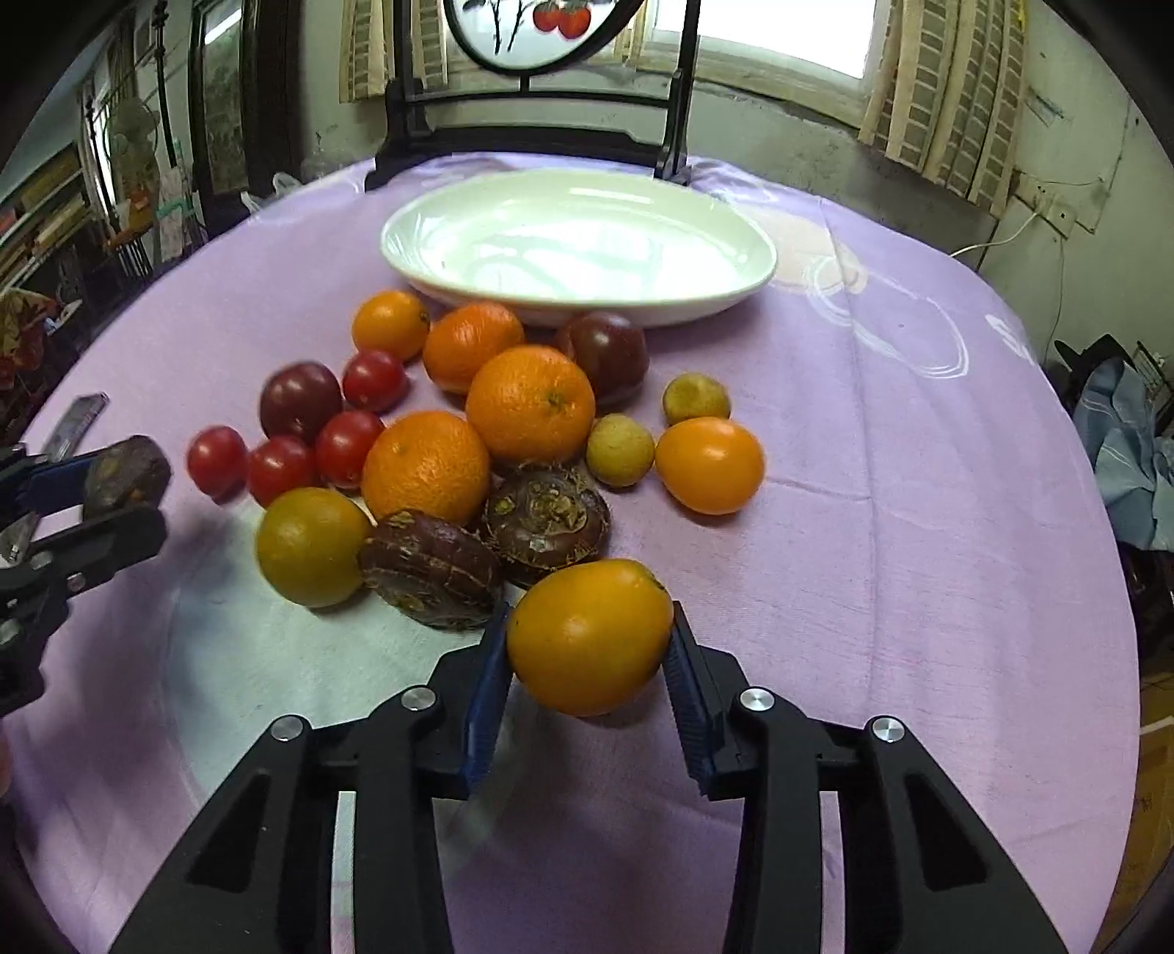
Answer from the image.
For a 9.6 cm opening, is the yellow-orange fruit narrow enough? Write 1 for yes and 0 for no.
1

what depth is the cloth at
Report lengths in centimeters. Digits only.
12.1

Range to the yellow-orange fruit? Report lengths in centimeters. Digits only.
9.6

I want to know how far the empty white oval plate is from the camera. Report lengths in centimeters. Digits only.
19.9

